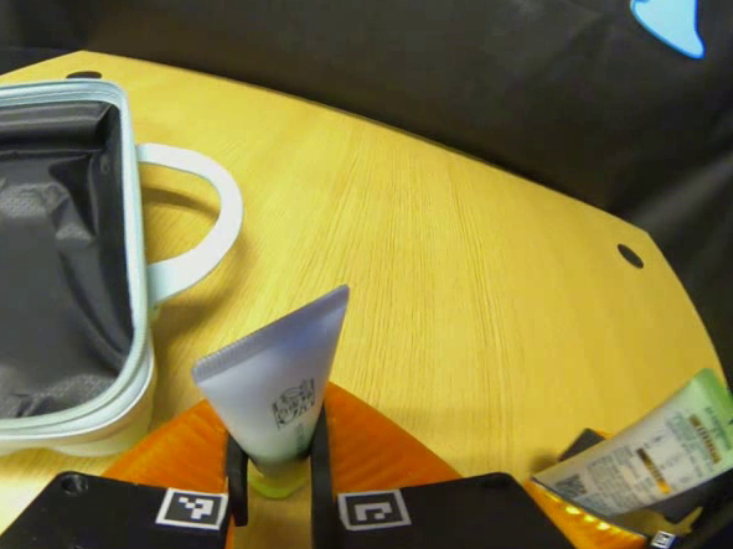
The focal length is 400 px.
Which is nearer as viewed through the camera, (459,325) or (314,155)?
(459,325)

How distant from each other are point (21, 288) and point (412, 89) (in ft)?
1.687

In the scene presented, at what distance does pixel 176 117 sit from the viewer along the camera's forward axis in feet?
1.274

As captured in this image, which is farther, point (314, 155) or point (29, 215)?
point (314, 155)

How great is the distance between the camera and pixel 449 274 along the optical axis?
340mm

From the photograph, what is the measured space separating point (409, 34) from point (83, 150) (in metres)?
0.420

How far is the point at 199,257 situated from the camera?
7.54 inches

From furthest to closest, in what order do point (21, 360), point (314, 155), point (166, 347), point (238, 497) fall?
point (314, 155), point (166, 347), point (21, 360), point (238, 497)

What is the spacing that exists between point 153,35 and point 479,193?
0.544 metres

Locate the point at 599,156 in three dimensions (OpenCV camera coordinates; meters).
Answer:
(0.376, -0.187, 0.520)

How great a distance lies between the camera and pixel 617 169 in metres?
0.533

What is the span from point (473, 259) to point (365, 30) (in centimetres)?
35.5

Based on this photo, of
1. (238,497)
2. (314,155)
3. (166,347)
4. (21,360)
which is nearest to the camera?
(238,497)

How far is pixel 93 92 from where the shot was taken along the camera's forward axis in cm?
24.8

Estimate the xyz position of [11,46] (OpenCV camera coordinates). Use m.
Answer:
(-0.646, -0.475, 0.392)

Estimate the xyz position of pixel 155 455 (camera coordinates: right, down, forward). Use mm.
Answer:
(-53, 58, 86)

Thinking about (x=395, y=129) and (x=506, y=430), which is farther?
(x=395, y=129)

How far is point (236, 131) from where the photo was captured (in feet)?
1.316

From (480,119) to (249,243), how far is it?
0.405 metres

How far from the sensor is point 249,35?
0.434 m

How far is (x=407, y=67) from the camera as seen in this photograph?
0.462 m

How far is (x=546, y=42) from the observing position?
0.412 m

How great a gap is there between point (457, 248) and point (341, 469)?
308 mm
